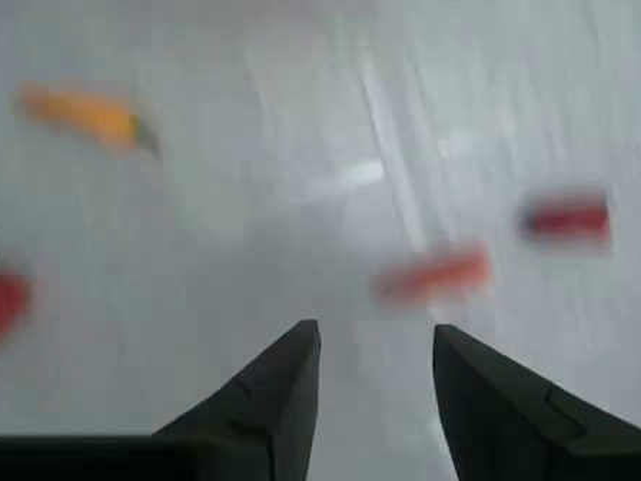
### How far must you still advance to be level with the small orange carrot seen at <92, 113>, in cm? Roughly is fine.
12

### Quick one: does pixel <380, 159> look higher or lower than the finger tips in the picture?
higher

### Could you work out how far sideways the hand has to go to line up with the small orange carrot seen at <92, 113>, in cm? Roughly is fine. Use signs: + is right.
-12

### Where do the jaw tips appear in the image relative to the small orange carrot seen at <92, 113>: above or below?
below

